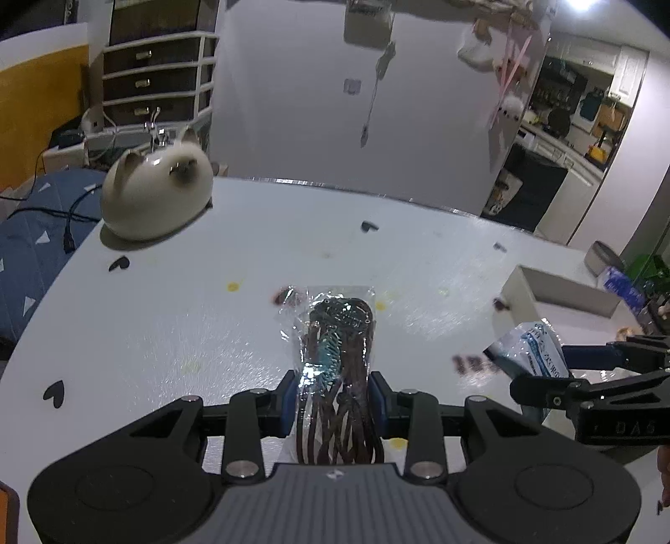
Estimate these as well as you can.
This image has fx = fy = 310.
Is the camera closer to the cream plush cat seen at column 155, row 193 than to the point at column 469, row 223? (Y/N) Y
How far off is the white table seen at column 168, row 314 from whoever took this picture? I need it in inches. I'd estimate 11.5 inches.
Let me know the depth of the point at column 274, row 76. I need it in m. 0.836 meters from the camera.
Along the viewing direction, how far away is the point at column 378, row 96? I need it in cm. It's roughly 90.2 centimeters from the lens.
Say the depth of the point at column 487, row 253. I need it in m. Roughly 0.495 meters from the viewpoint.
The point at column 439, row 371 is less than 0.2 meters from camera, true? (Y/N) N
